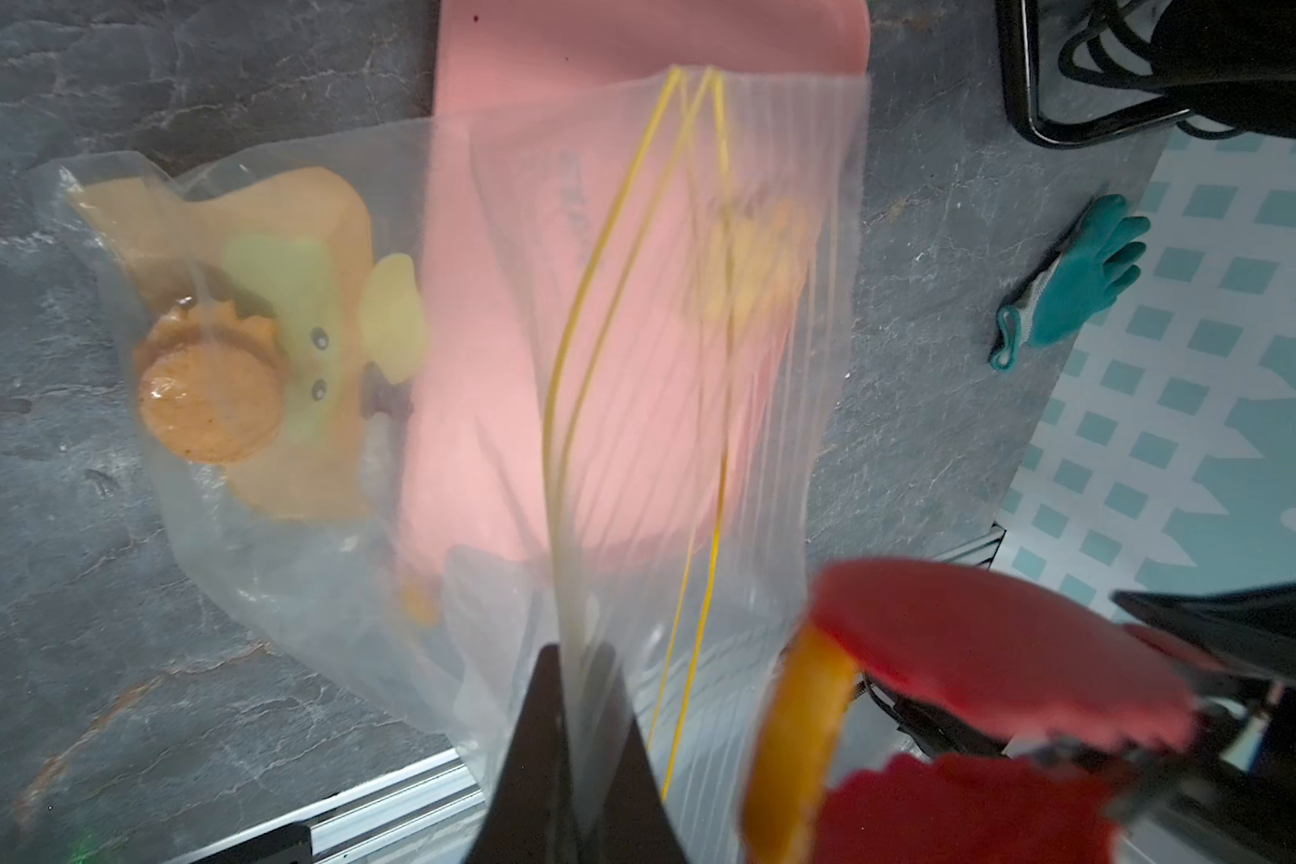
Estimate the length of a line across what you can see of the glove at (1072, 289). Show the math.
True size ≈ 19.4 cm
Opposite edges: (1001, 371), (1135, 217)
Apparent size = √((1135 − 1001)² + (371 − 217)²) = 204 px
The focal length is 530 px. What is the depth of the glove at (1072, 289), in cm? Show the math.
Depth = focal length × true size ÷ apparent size = 530 × 19.4 ÷ 204 = 50.4 cm
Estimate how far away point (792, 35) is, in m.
0.258
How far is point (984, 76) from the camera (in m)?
0.349
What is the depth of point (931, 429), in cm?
48.8
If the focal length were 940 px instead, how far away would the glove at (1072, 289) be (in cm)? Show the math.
Depth = focal length × true size ÷ apparent size = 940 × 19.4 ÷ 204 = 89.4 cm
